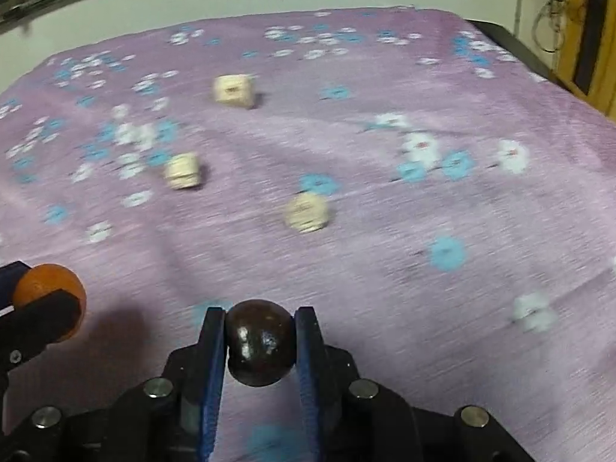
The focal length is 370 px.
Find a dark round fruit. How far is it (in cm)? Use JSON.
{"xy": [260, 327], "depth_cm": 10.7}
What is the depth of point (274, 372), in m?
0.107
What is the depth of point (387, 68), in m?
0.320
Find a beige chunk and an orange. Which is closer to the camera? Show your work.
Beige chunk: pixel (306, 213), depth ~ 20.1 cm
Orange: pixel (46, 279), depth ~ 13.8 cm
Depths: 13.8 < 20.1
Answer: orange
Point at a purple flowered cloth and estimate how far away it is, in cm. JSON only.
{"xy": [506, 254], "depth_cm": 16.6}
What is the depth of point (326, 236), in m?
0.200
